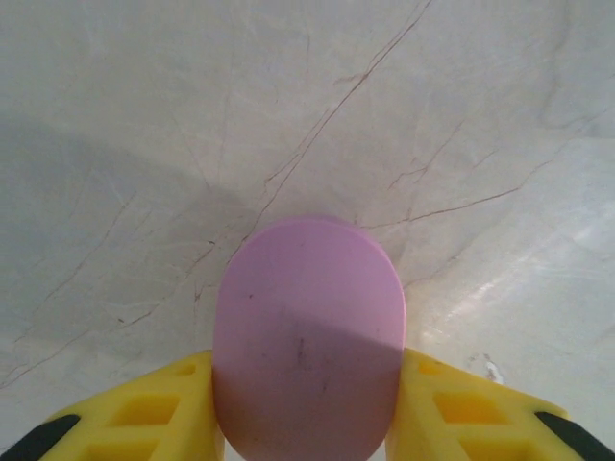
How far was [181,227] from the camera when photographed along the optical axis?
0.351 feet

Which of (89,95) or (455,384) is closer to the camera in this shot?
(455,384)

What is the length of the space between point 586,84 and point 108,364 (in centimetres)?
15.5

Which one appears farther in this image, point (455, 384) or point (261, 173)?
point (261, 173)

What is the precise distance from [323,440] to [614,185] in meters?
0.099

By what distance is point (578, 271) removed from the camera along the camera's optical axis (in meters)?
0.103

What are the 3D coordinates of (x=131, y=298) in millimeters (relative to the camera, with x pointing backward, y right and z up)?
(-111, -50, -20)

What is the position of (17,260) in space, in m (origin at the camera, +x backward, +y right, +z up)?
(-0.111, -0.084, -0.009)

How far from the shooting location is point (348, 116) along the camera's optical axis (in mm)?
100

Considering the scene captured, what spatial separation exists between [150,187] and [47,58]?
44mm

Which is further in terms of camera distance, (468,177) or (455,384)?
(468,177)

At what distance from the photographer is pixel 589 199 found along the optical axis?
10.1cm

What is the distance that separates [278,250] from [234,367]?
26 mm

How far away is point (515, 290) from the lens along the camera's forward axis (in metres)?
0.105

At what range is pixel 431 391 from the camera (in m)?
0.066

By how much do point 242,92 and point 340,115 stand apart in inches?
1.06

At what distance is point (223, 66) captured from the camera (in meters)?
0.100

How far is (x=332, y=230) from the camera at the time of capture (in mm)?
76

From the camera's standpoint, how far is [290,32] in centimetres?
9.8

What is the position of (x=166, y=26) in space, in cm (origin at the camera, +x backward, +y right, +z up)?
(-9.9, -3.6, 5.4)

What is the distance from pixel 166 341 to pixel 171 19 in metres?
0.090
